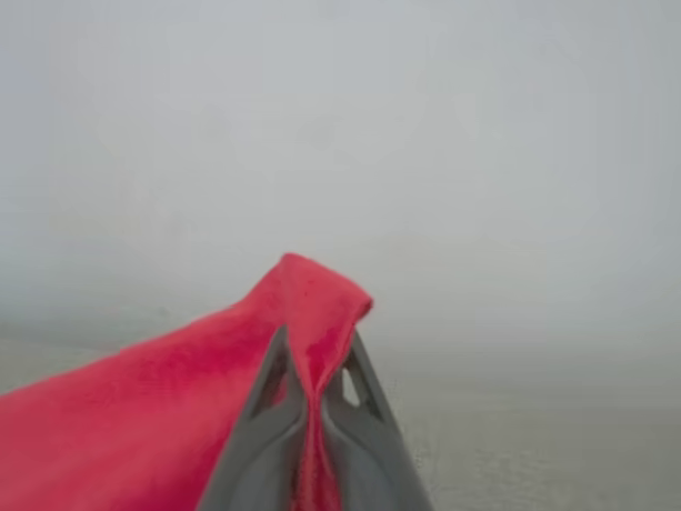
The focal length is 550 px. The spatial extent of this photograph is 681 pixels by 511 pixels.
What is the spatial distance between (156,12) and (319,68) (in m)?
0.103

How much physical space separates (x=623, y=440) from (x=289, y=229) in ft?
0.839

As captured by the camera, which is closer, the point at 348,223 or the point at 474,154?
the point at 474,154

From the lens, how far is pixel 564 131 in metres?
0.352

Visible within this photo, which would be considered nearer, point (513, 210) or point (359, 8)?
point (359, 8)

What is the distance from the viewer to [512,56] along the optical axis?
33.0 cm

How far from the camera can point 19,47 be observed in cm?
34.6

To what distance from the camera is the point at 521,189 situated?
37.6 centimetres

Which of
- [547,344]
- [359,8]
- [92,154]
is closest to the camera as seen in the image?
[359,8]

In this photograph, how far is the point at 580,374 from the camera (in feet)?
1.538

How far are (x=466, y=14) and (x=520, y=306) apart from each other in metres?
0.222

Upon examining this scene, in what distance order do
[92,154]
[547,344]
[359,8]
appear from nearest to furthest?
[359,8], [92,154], [547,344]

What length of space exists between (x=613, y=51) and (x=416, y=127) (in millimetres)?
122

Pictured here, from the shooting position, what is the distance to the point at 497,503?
0.259 m

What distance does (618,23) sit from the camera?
1.036 feet

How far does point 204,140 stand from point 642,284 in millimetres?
338

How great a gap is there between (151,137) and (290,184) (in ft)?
0.329

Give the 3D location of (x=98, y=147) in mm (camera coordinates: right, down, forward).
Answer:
(-170, -76, 382)

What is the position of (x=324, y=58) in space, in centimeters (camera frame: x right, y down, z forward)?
(-1.0, -12.0, 33.8)

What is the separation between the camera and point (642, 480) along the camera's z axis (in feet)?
0.917

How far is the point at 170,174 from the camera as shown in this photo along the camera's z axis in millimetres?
390

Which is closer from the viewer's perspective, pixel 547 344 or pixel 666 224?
pixel 666 224

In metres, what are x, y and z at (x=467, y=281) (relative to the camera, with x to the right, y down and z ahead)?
(0.097, 0.021, 0.423)
